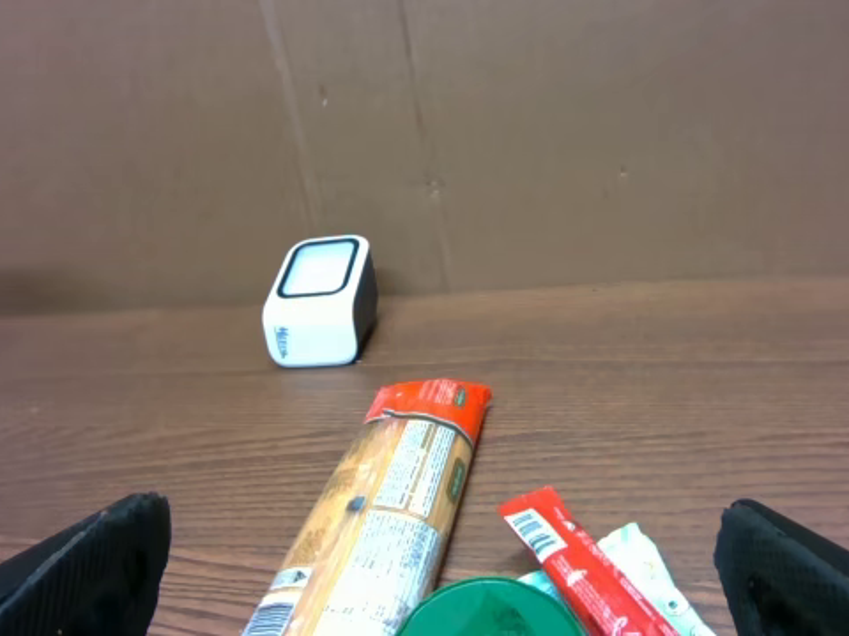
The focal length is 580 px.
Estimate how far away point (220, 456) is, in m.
0.434
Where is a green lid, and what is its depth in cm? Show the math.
Location: (489, 606)
Edges: (418, 606), (565, 606)
Size in the image = 565 − 418 = 147 px
True size ≈ 5.0 cm
Distance from the camera = focal length × true size / size in the image = 580 × 5.0 / 147 = 19.7 cm
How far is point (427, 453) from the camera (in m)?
0.347
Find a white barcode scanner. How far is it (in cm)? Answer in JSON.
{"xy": [319, 310], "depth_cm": 51.8}
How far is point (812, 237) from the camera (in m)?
0.546
